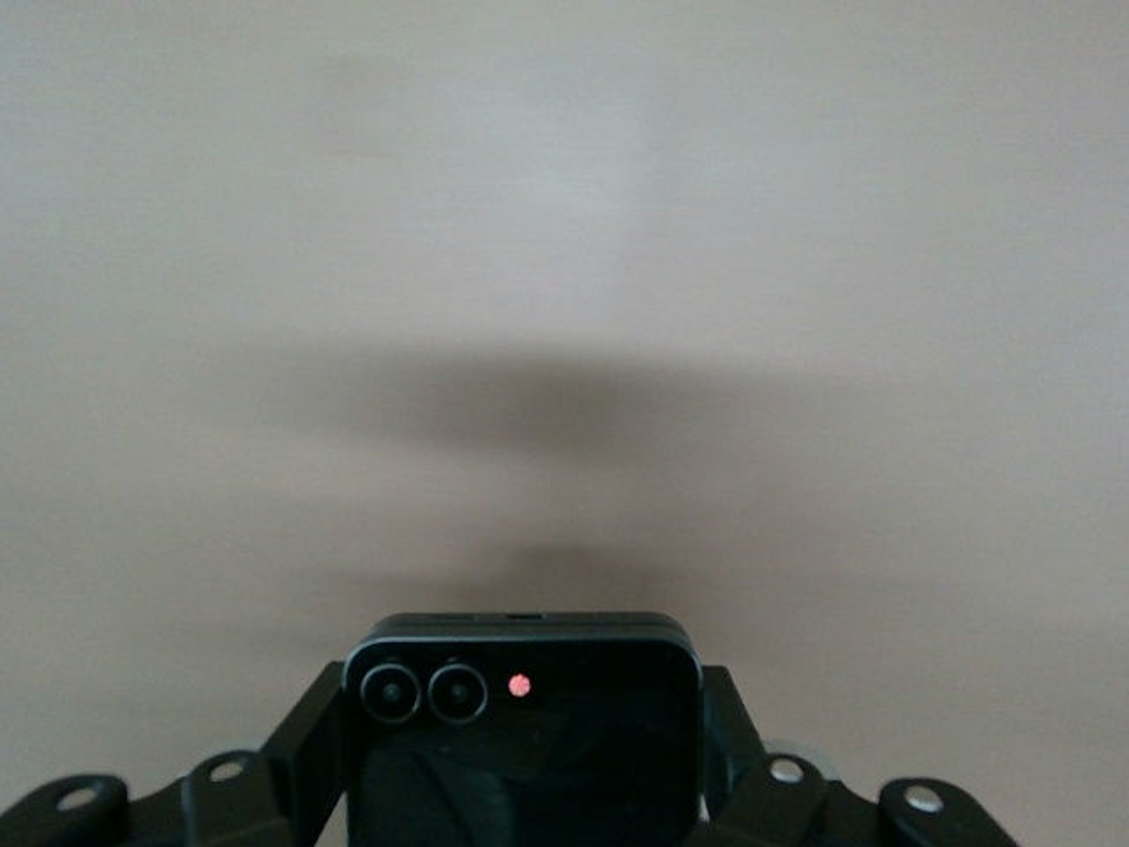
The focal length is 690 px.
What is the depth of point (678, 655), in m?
0.133
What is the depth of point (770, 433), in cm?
23.3
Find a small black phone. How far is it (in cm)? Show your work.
Position in the image: (547, 727)
Opposite edges: (348, 729), (701, 729)
Size in pixels = 701 − 348 = 353 px
Real size ≈ 6.9 cm
Distance from the camera = focal length × real size / size in pixels = 690 × 6.9 / 353 = 13.5 cm
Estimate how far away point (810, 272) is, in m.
0.221
